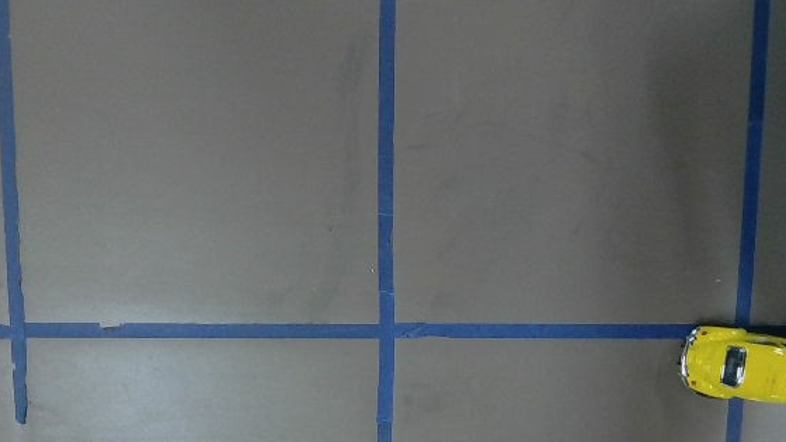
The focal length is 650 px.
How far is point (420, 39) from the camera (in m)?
0.416
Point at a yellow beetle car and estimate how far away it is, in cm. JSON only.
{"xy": [726, 362], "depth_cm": 42.0}
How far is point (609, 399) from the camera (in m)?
0.450
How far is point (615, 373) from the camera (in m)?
0.448
